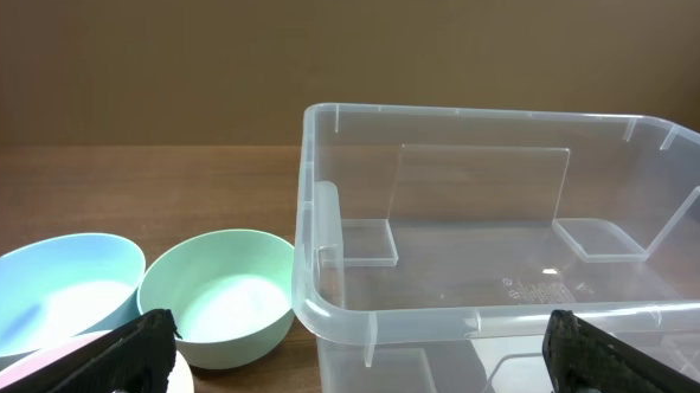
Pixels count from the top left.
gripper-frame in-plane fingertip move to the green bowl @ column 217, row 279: Left 0.127 m, then down 0.145 m
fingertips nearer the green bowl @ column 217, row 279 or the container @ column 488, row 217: The green bowl
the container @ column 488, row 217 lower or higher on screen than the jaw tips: Higher
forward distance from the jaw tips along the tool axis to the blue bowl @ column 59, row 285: 0.177 m
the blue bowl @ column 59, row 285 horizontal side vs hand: Left
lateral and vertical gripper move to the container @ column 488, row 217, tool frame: Right 0.144 m, then down 0.146 m
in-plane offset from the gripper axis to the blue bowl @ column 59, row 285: Left 0.250 m, then down 0.135 m
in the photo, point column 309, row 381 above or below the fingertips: Below
